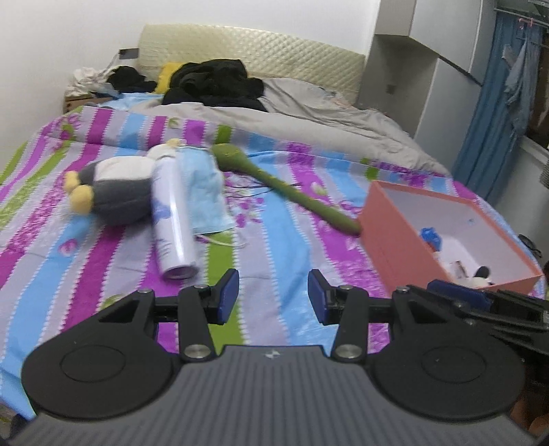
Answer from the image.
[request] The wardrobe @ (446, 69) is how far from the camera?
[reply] The depth of the wardrobe @ (446, 69) is 154.8 cm.
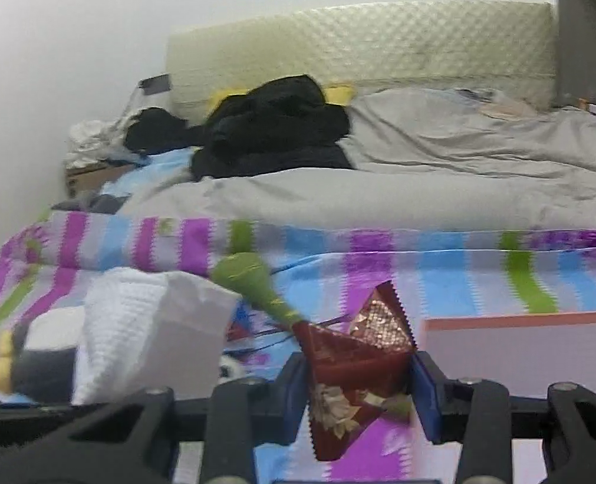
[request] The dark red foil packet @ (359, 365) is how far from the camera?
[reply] The depth of the dark red foil packet @ (359, 365) is 14.5 cm.
